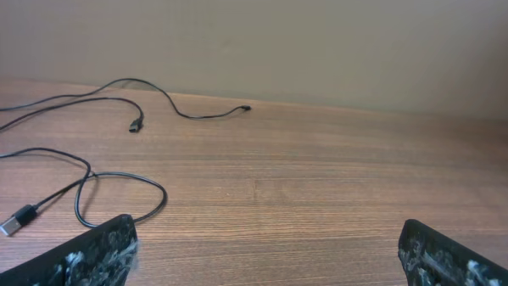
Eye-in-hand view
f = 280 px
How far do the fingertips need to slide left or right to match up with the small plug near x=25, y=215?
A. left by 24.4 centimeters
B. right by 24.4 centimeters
A
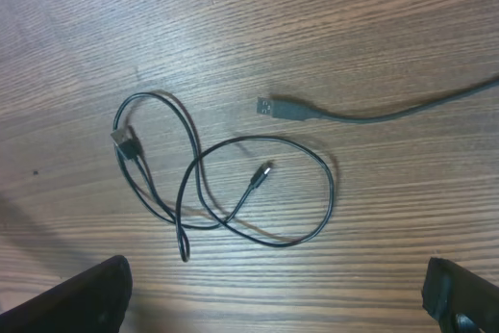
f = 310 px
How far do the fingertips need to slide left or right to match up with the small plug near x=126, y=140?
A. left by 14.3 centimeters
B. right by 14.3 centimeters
A
